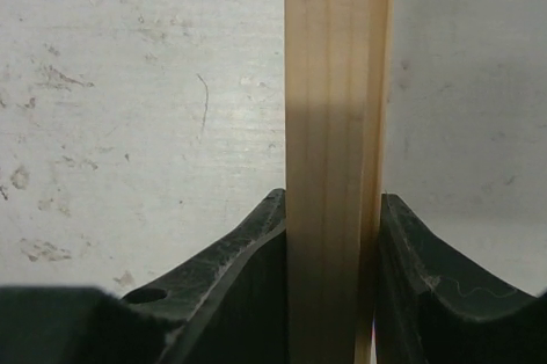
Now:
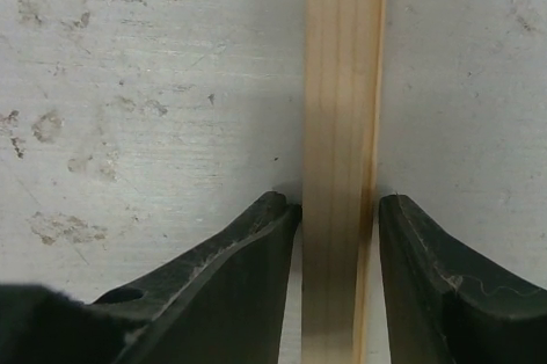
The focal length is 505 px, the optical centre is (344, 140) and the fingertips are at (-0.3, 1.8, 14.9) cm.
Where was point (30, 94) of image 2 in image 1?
[6, 155]
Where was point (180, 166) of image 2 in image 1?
[113, 206]
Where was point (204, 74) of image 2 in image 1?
[119, 139]
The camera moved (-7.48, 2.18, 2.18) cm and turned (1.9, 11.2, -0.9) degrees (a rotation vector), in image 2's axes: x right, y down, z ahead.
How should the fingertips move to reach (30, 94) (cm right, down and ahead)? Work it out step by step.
Same point in image 1: (6, 155)
Lens distortion: small
Without the rotation = (6, 155) rotated by (-1.9, -11.2, 0.9) degrees = (-162, 169)
Disparity in x = -162 - 30 = -192 px
Pixels from centre = -162 - 344 = -506 px
Depth = (focal length * move right - pixels from centre * move ahead) / disparity = (505 * (-7.48) - (-506) * 2.18) / (-192) = (-3777.4 - (-1103.08)) / (-192) = -2674.32 / (-192) = 13.9 cm
Right of the camera = (x - centre x) * depth / focal length = (30 - 344) * 13.9 / 505 = -8.6 cm
Down from the camera = (y - centre y) * depth / focal length = (94 - 140) * 13.9 / 505 = -1.3 cm
From the fingertips = (right, down, depth) - fingertips = (-8.6, -1.3, 13.9) - (-0.3, 1.8, 14.9) = (-8.3, -3.1, -1.0) cm
Between the fingers? no
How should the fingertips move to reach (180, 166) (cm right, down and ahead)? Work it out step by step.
Same point in image 1: (113, 206)
Lens distortion: small
Without the rotation = (113, 206) rotated by (-1.9, -11.2, 0.9) degrees = (-23, 227)
Disparity in x = -23 - 180 = -203 px
Pixels from centre = -23 - 344 = -367 px
Depth = (focal length * move right - pixels from centre * move ahead) / disparity = (505 * (-7.48) - (-367) * 2.18) / (-203) = (-3777.4 - (-800.06)) / (-203) = -2977.34 / (-203) = 14.7 cm
Right of the camera = (x - centre x) * depth / focal length = (180 - 344) * 14.7 / 505 = -4.8 cm
Down from the camera = (y - centre y) * depth / focal length = (166 - 140) * 14.7 / 505 = 0.8 cm
From the fingertips = (right, down, depth) - fingertips = (-4.8, 0.8, 14.7) - (-0.3, 1.8, 14.9) = (-4.5, -1.0, -0.2) cm
Between the fingers? maybe
